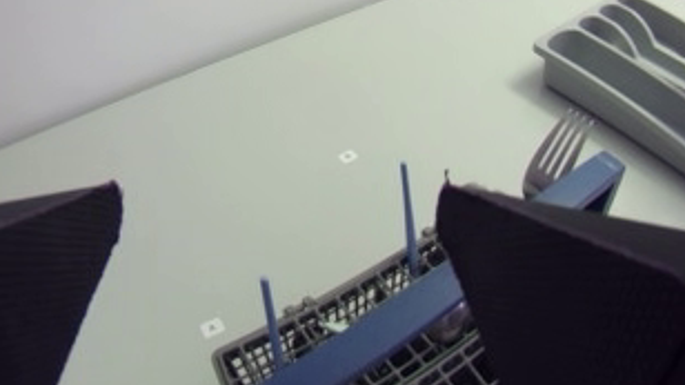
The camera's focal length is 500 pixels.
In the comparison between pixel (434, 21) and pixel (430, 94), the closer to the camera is pixel (430, 94).
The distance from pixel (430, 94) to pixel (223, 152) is 26.0 cm.
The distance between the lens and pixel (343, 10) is 77.1 cm.
